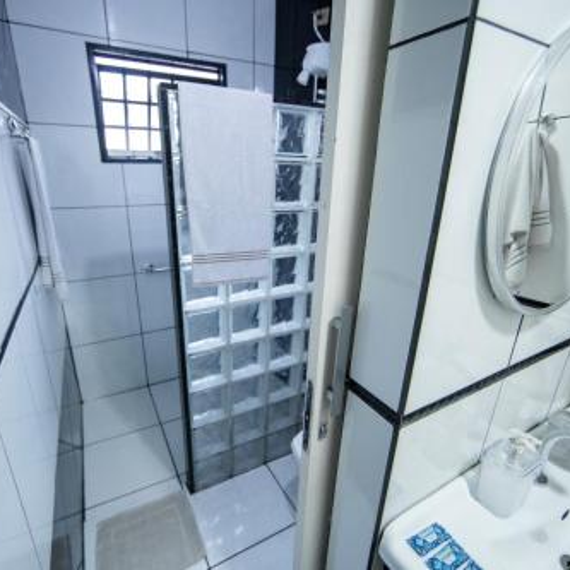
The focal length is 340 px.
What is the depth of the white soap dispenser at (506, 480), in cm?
70.0
